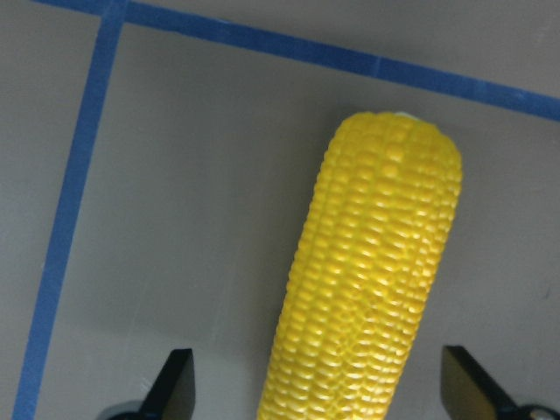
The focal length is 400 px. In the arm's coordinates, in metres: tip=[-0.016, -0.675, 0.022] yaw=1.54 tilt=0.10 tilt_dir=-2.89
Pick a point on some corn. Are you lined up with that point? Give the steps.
Corn: at (378, 225)
Where the gripper would land: (313, 356)
Error right in the picture ≈ 0.020 m
Error up in the picture ≈ 0.054 m
Picture right, in the arm's axes = (cos(yaw), sin(yaw)) = (cos(1.54), sin(1.54)) = (0.031, 1.000)
Picture up, in the arm's axes = (-sin(yaw), cos(yaw)) = (-1.000, 0.031)
Move = error right × picture right + error up × picture up = 0.020 × (0.031, 1.000) + 0.054 × (-1.000, 0.031) = (-0.053, 0.022) m
New position = tip + move = (-0.016, -0.675) + (-0.053, 0.022) = (-0.069, -0.653) m
Distance to move = √((-0.053)² + 0.022²) = 0.057 m
Lined up (within 0.02 m)? 0.057 ≥ 0.02, so no
